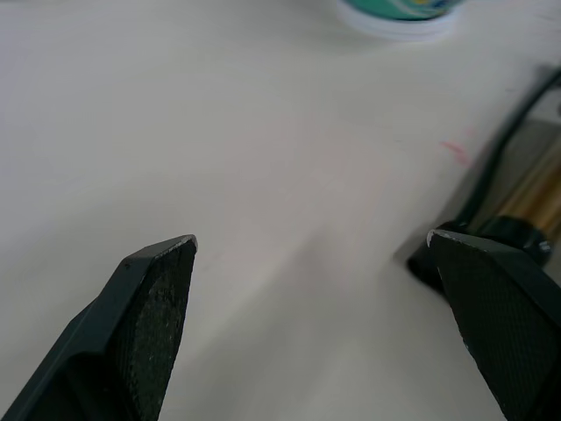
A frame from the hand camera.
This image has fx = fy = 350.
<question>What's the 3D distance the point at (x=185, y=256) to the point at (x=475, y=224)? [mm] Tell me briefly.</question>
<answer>About 152 mm.</answer>
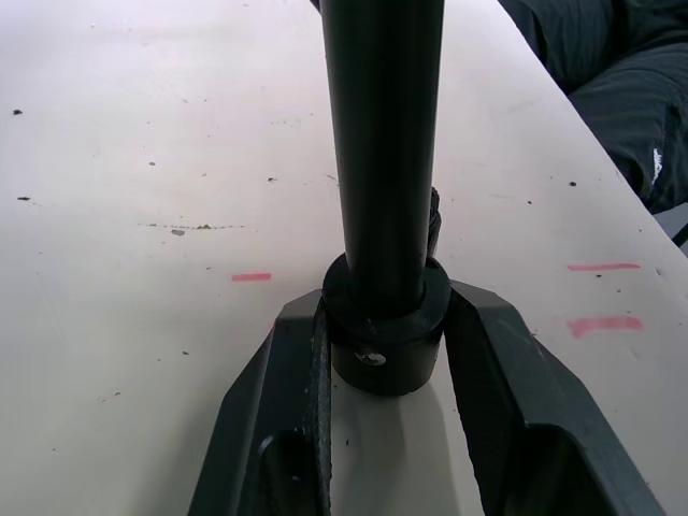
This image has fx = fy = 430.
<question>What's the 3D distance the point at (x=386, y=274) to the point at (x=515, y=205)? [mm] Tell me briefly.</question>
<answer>About 85 mm.</answer>
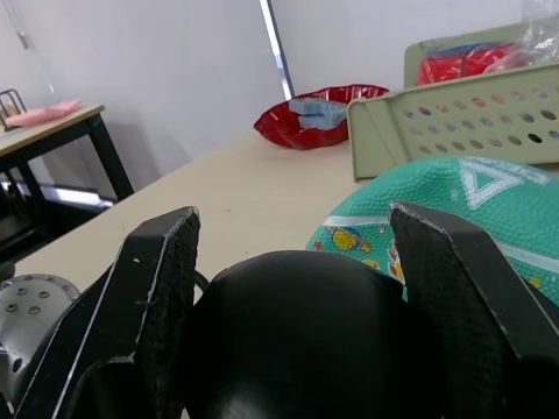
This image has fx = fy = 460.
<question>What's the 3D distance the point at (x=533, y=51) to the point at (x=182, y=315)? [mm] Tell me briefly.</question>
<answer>About 519 mm.</answer>
